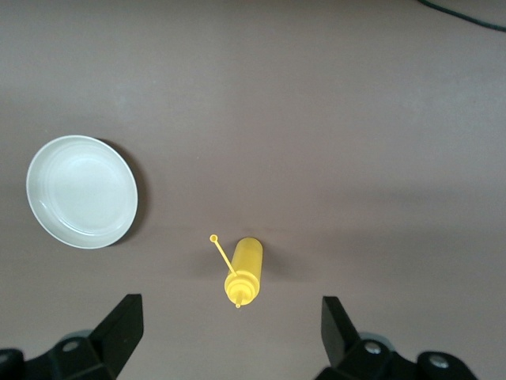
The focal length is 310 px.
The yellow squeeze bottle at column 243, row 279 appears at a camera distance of 398 mm.
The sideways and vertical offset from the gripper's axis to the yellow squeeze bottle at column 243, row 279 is 3 mm to the left and 81 mm down.
